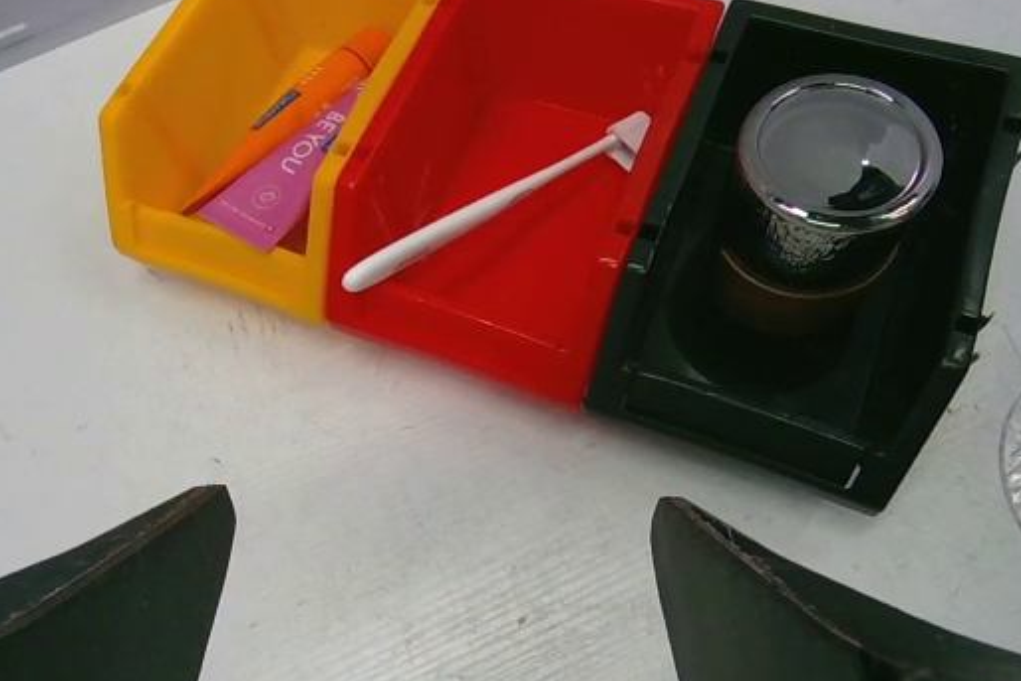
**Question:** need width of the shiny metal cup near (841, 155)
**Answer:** 0.060m.

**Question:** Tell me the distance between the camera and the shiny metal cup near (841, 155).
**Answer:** 0.254m.

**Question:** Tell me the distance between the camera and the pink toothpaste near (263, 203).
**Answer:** 0.358m.

